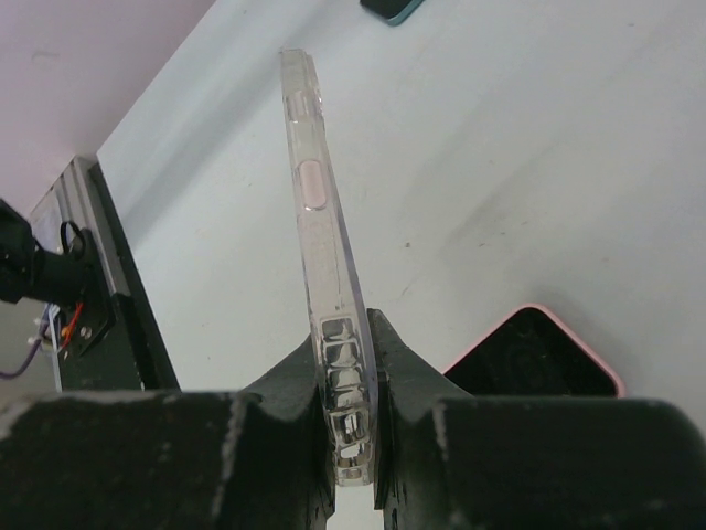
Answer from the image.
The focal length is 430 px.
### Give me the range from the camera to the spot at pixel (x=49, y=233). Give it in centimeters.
68 cm.

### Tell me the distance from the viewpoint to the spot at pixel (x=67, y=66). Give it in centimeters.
66 cm.

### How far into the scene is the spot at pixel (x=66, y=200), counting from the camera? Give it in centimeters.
70 cm.

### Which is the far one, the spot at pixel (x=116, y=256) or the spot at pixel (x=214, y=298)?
The spot at pixel (x=116, y=256).

